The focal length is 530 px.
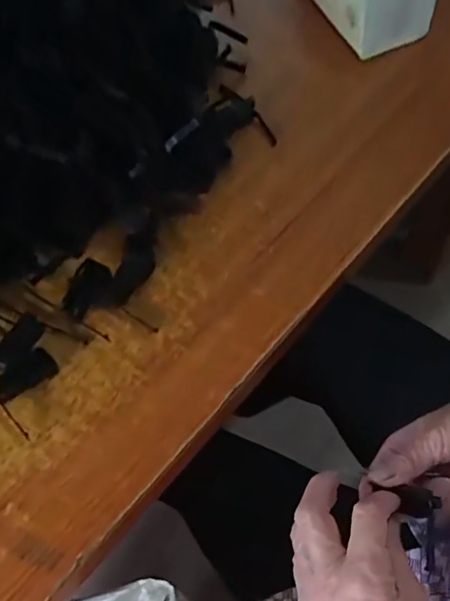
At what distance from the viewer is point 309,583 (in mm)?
281

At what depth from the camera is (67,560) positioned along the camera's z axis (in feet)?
1.145

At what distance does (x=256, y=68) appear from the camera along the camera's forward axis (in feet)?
1.930

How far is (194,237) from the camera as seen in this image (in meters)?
0.485

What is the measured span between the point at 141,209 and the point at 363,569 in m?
0.340

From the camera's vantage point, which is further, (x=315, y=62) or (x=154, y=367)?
(x=315, y=62)

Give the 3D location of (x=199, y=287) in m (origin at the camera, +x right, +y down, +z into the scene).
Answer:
(-0.017, -0.004, 0.459)

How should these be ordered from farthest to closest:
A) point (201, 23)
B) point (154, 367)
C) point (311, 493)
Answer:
point (201, 23) > point (154, 367) > point (311, 493)

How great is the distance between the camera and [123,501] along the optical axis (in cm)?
36.9

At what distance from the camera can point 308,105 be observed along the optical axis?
22.16 inches

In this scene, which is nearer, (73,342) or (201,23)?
(73,342)

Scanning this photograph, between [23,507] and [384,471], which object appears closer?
[384,471]

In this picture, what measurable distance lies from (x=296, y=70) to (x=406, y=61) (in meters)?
0.110

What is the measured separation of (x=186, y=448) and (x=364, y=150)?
33.2cm

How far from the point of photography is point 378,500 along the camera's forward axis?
0.292 metres

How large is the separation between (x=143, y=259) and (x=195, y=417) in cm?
13.9

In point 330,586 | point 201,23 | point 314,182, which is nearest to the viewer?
point 330,586

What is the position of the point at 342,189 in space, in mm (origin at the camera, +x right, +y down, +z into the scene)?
(110, -93, 500)

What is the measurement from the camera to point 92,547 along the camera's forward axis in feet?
1.161

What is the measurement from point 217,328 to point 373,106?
0.283m

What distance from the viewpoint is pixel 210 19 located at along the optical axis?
586mm

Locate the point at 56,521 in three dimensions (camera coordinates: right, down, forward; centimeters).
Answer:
(-11.6, 15.5, 36.4)

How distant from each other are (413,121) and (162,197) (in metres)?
0.276
